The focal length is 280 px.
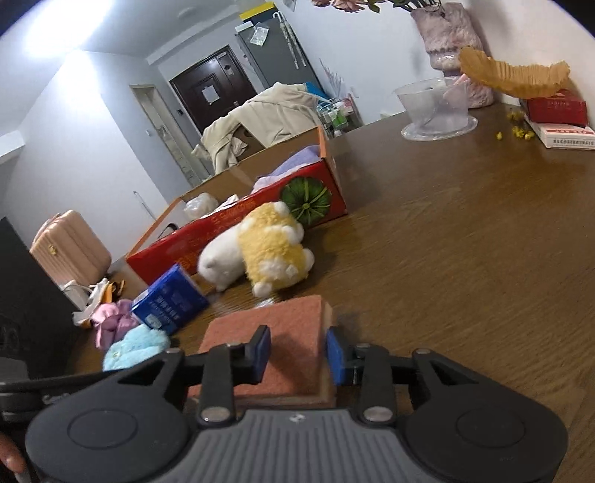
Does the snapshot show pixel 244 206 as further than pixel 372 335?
Yes

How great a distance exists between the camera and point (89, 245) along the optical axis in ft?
2.01

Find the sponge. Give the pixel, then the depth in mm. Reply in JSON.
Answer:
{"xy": [282, 323], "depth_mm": 159}

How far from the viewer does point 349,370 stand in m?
0.09

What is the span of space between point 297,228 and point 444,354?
0.546 feet

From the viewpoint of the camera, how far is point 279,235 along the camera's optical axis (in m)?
0.23

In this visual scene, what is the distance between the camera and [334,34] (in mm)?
1176

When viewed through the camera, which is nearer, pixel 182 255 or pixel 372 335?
pixel 372 335

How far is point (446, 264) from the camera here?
0.19 meters

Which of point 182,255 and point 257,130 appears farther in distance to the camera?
point 257,130

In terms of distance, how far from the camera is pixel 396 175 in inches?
12.87

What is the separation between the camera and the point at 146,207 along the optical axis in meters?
2.63

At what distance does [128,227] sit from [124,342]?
10.159 ft

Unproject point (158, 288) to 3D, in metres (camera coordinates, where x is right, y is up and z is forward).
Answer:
(-0.147, -0.021, 0.264)

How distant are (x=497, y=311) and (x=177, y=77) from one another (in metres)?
5.14

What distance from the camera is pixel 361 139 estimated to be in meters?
0.51

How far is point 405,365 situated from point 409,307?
99 millimetres

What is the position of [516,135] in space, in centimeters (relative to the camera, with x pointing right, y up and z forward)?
(31.1, 19.1, 26.9)
